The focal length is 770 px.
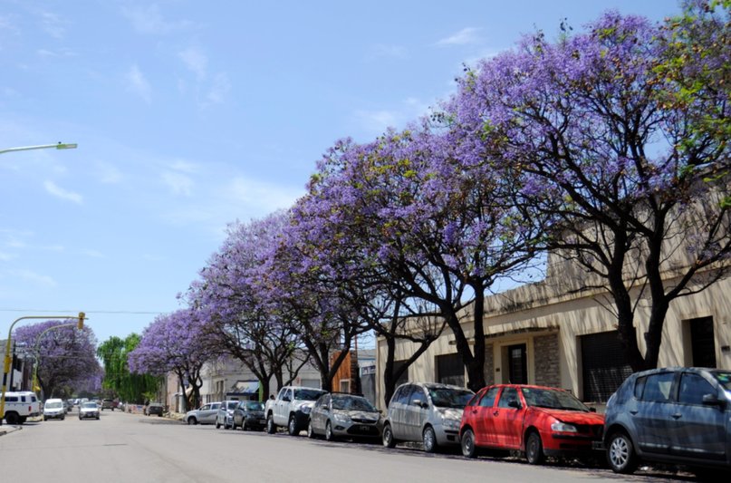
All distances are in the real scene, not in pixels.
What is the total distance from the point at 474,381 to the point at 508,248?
15.0ft

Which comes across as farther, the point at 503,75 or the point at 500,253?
the point at 500,253

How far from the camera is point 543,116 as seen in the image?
16141 mm

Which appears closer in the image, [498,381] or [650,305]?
[650,305]

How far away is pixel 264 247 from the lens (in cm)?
3403

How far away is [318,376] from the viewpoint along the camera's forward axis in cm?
6875

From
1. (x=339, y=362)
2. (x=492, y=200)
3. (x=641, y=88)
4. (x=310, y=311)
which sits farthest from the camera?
(x=339, y=362)

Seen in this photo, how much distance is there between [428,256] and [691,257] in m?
6.63

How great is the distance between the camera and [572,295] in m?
23.7

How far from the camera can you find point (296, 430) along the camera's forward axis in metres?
28.9

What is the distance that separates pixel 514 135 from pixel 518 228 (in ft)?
8.52

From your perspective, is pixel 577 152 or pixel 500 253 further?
pixel 500 253

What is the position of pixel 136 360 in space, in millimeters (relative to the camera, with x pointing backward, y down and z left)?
(-66812, 10361, 20010)

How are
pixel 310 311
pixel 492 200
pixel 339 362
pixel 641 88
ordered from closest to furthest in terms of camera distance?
pixel 641 88, pixel 492 200, pixel 310 311, pixel 339 362

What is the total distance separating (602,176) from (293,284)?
11.8 m

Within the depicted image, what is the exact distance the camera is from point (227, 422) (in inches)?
1566

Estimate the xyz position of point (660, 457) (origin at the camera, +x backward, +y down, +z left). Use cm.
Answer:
(-1194, 336, -461)

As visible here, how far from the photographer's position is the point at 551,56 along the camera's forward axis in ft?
51.9

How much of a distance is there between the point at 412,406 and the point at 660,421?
894 cm

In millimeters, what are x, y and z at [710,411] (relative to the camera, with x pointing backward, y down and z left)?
(-11227, 2498, -5063)

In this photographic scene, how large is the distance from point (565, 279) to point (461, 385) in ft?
27.5

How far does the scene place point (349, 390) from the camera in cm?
4281

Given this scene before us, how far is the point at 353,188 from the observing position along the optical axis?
21312 mm
